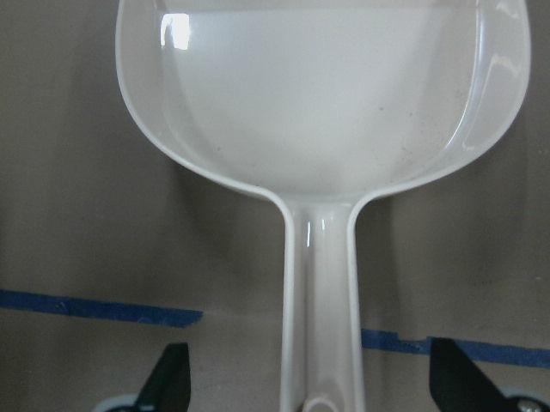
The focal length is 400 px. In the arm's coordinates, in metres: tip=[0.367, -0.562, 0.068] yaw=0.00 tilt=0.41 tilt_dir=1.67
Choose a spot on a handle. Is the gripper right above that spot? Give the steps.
Handle: at (321, 368)
Where the gripper would land: (306, 349)
Error right in the picture ≈ 0.006 m
Error up in the picture ≈ -0.006 m
Picture right, in the arm's axes = (cos(yaw), sin(yaw)) = (cos(0.00), sin(0.00)) = (1.000, 0.000)
Picture up, in the arm's axes = (-sin(yaw), cos(yaw)) = (0.000, 1.000)
Move = error right · picture right + error up · picture up = 0.006 · (1.000, 0.000) + (-0.006) · (0.000, 1.000) = (0.006, -0.006) m
Target = tip + move = (0.367, -0.562) + (0.006, -0.006) = (0.373, -0.568) m
Length of the move = √(0.006² + (-0.006)²) = 0.008 m
Lined up (within 0.02 m)? 0.008 < 0.02, so yes
